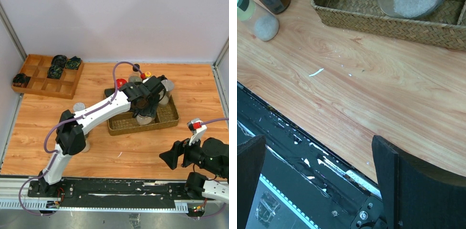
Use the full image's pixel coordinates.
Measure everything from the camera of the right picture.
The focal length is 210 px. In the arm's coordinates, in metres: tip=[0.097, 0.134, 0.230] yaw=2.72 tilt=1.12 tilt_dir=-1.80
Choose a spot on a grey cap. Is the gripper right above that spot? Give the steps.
Grey cap: at (266, 28)
Going straight down, the gripper lands at: (371, 150)
Offset right in the picture ≈ -0.211 m
Offset up in the picture ≈ 0.265 m
Picture right, in the arm's axes = (cos(yaw), sin(yaw)) = (cos(2.72), sin(2.72)) = (-0.912, 0.409)
Picture up, in the arm's axes = (-sin(yaw), cos(yaw)) = (-0.409, -0.912)
Move = offset right * picture right + offset up * picture up = -0.211 * (-0.912, 0.409) + 0.265 * (-0.409, -0.912) = (0.084, -0.328) m
Target = tip + move = (0.097, 0.134) + (0.084, -0.328) = (0.181, -0.194) m
Length of the move = sqrt(0.084^2 + (-0.328)^2) = 0.339 m
Lined up (within 0.02 m)? 0.339 >= 0.02, so no
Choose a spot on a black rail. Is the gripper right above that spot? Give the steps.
Black rail: at (284, 143)
Going straight down, the gripper lands at: (371, 150)
Offset right in the picture ≈ -0.177 m
Offset up in the picture ≈ 0.015 m
Picture right, in the arm's axes = (cos(yaw), sin(yaw)) = (cos(2.72), sin(2.72)) = (-0.912, 0.409)
Picture up, in the arm's axes = (-sin(yaw), cos(yaw)) = (-0.409, -0.912)
Move = offset right * picture right + offset up * picture up = -0.177 * (-0.912, 0.409) + 0.015 * (-0.409, -0.912) = (0.155, -0.086) m
Target = tip + move = (0.097, 0.134) + (0.155, -0.086) = (0.252, 0.048) m
Length of the move = sqrt(0.155^2 + (-0.086)^2) = 0.177 m
Lined up (within 0.02 m)? 0.177 >= 0.02, so no
